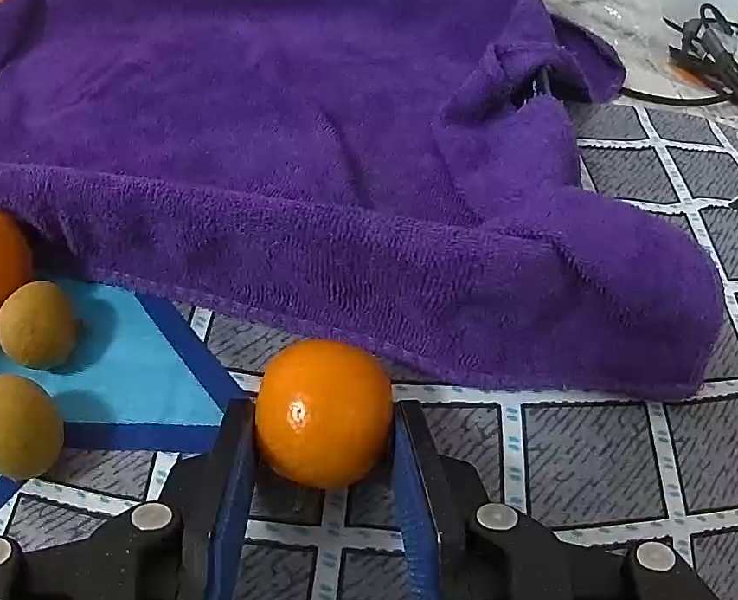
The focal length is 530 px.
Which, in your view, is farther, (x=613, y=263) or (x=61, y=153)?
(x=61, y=153)

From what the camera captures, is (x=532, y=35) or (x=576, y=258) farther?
(x=532, y=35)

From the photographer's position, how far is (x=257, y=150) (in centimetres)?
18.5

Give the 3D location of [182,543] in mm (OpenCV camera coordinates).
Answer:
(-28, 37, 72)

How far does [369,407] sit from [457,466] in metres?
0.021

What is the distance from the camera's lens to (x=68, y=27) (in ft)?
0.884

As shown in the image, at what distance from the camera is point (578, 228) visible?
4.63 inches

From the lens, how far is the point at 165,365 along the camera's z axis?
0.136 m

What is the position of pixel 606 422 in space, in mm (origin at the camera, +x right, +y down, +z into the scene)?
(62, 32, 127)

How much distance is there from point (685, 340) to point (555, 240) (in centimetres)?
4.9

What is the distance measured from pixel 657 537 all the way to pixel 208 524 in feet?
0.338

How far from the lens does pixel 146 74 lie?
0.226 meters

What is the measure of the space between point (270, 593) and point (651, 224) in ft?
0.413

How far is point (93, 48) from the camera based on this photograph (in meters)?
0.251

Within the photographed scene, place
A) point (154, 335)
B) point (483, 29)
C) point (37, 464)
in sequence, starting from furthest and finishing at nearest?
point (483, 29) > point (154, 335) > point (37, 464)

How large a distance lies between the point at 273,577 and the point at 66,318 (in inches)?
3.47

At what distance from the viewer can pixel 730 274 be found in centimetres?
15.7

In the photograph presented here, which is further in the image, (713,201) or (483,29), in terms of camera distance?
(483,29)

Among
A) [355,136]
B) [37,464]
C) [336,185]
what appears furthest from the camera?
[355,136]

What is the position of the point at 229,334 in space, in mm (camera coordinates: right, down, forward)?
(-38, 10, 143)

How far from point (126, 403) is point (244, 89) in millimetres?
146

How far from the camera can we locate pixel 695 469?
0.117 m

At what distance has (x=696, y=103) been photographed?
0.767ft
